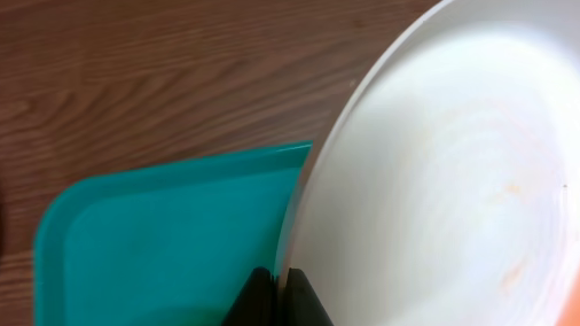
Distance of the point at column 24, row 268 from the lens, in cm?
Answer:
27.2
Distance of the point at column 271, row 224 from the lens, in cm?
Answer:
26.6
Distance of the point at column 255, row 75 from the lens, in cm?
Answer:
28.9
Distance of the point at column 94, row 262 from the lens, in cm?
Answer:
26.6
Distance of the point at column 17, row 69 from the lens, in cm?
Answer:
30.1
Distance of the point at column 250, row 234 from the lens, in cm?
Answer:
26.5
